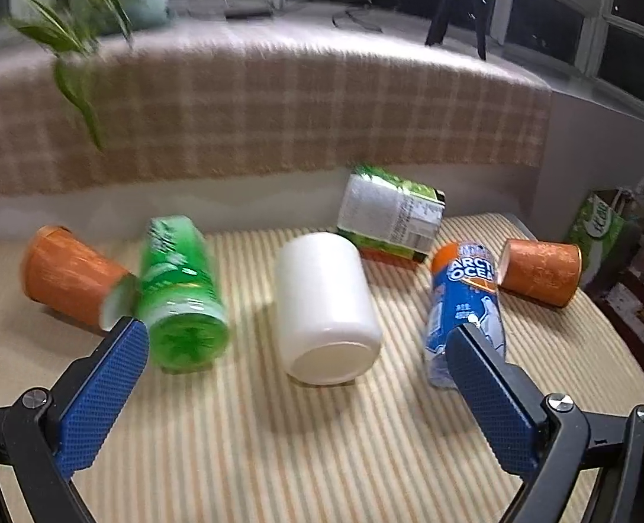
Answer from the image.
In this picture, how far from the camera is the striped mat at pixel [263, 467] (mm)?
That's 211 millimeters.
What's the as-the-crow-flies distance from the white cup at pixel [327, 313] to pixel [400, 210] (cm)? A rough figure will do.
Straight line: 15 centimeters.
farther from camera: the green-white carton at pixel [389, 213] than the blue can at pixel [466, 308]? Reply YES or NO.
YES
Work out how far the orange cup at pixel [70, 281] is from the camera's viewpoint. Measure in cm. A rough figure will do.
It's 23 centimeters away.
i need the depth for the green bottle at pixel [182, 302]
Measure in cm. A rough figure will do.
That's 22 centimeters.
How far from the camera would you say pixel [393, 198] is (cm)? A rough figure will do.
33 centimeters, roughly.
